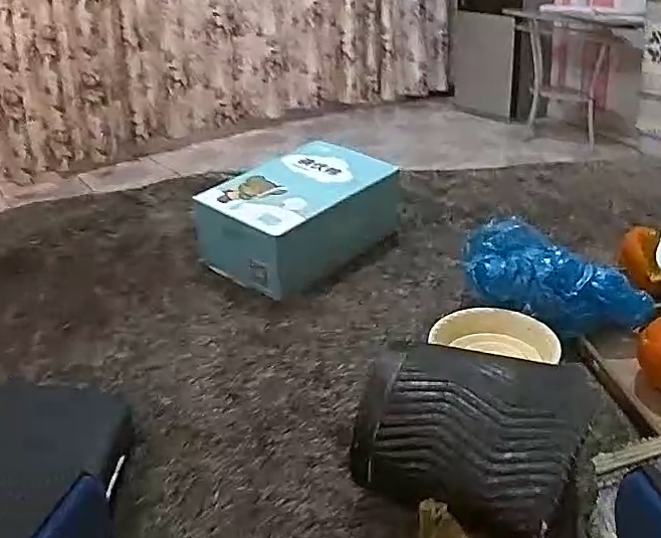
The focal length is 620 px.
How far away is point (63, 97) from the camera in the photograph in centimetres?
209.0

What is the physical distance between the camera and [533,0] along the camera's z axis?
100.35 inches

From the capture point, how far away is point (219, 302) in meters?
0.339

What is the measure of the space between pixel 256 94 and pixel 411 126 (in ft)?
2.251

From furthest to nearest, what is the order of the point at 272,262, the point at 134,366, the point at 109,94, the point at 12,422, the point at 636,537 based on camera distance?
1. the point at 109,94
2. the point at 272,262
3. the point at 134,366
4. the point at 12,422
5. the point at 636,537

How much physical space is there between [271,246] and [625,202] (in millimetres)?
273

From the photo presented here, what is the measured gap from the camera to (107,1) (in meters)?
2.061

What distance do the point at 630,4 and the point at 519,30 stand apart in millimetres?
527

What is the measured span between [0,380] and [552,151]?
2340mm

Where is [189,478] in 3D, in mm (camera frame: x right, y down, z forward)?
(-55, 80, 228)

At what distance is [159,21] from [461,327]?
229.5cm

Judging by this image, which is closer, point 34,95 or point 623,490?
point 623,490

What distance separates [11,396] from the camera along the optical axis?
0.821 ft

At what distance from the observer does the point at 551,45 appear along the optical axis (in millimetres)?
2518

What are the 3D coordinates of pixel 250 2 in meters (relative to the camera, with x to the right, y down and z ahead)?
(-0.338, -1.110, 2.412)

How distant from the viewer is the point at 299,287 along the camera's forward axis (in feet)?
1.130

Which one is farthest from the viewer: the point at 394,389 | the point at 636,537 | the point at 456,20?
the point at 456,20

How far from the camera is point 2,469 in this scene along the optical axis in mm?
212

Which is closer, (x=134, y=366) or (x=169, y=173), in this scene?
(x=134, y=366)

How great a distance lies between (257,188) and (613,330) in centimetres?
21.4

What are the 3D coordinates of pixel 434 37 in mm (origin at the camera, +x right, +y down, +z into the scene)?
(509, -1160, 2933)

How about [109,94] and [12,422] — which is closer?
[12,422]

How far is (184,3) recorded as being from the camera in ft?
7.407
